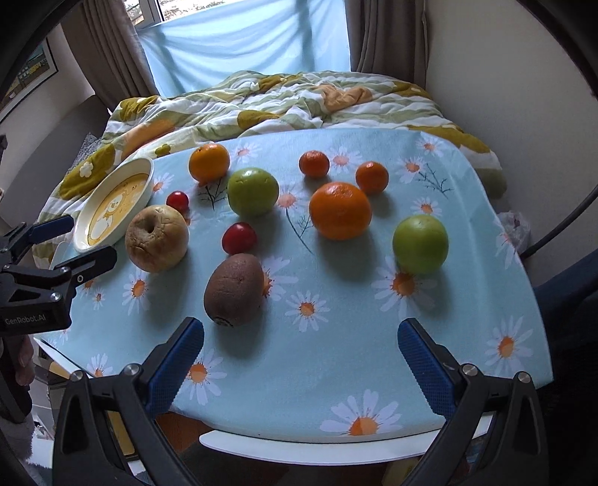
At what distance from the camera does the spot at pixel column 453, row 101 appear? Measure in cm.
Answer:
Roughly 69.8 cm.
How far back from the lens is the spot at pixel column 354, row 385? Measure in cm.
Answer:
About 15.7 cm.
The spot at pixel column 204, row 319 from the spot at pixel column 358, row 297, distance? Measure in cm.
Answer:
14.5 cm
